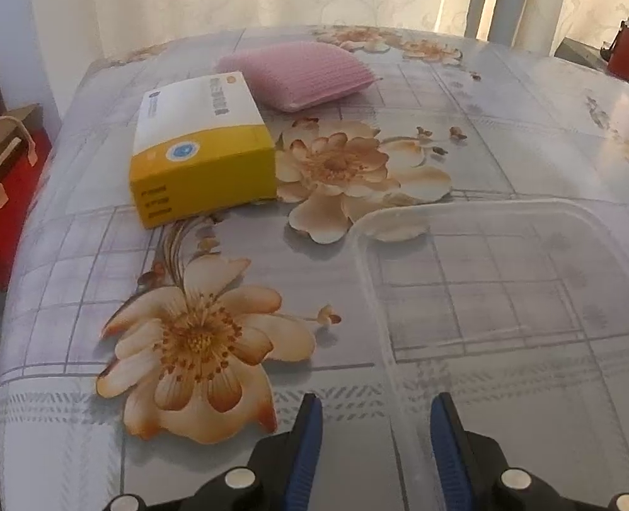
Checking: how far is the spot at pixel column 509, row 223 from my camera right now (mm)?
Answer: 188 mm
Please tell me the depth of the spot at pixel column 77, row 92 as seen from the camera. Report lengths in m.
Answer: 0.350 m
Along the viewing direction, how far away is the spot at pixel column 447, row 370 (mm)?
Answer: 133 mm
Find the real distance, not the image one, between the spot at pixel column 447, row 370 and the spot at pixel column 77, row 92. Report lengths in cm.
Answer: 44.9 cm
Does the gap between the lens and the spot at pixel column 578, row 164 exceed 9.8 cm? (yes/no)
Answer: yes
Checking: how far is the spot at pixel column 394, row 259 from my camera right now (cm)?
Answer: 17.0 cm
